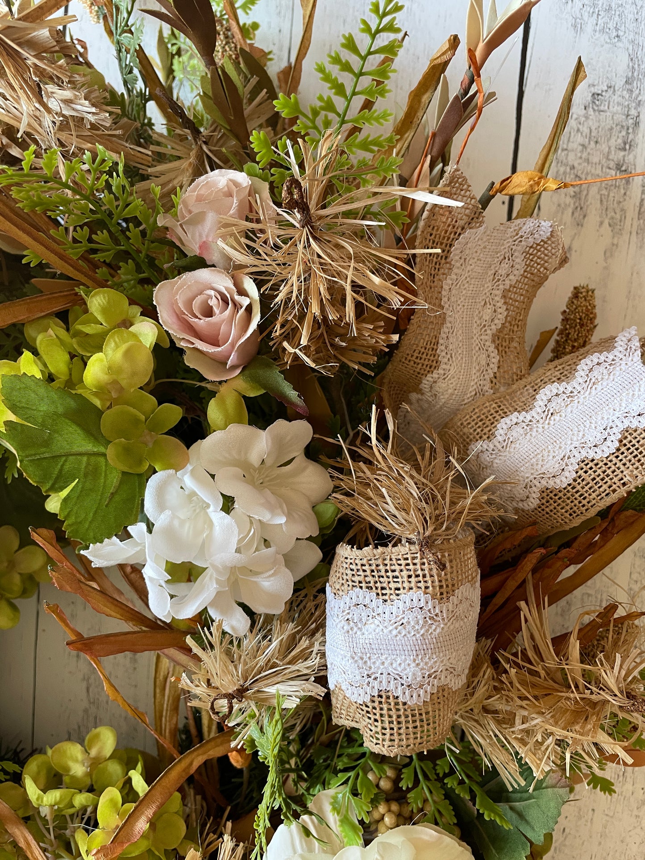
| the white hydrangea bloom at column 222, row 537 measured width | 0.065 meters |
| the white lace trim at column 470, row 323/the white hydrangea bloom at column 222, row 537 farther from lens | The white lace trim |
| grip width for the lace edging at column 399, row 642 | 0.033 meters |
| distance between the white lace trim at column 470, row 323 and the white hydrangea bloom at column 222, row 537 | 0.116 meters |
